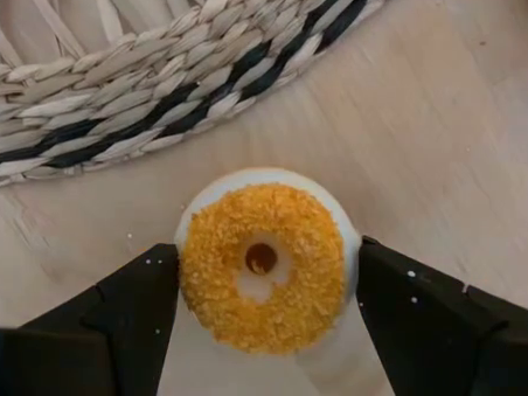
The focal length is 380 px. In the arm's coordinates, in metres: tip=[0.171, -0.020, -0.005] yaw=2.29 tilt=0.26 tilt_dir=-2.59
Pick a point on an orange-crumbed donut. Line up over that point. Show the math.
Orange-crumbed donut: pixel (262, 266)
Where the gripper would land: (266, 252)
Error right in the image ≈ -0.003 m
Error up in the image ≈ -0.001 m
Image right, in the arm's axes = (cos(yaw), sin(yaw)) = (cos(2.29), sin(2.29)) = (-0.659, 0.752)
Image up, in the arm's axes = (-sin(yaw), cos(yaw)) = (-0.752, -0.659)
Move = error right × image right + error up × image up = -0.003 × (-0.659, 0.752) + (-0.001) × (-0.752, -0.659) = (0.003, -0.002) m
Goal = tip + move = (0.171, -0.020) + (0.003, -0.002) = (0.174, -0.022) m
Distance to move = √(0.003² + (-0.002)²) = 0.004 m
Lined up to begin with (within 0.02 m)? 0.004 < 0.02, so yes
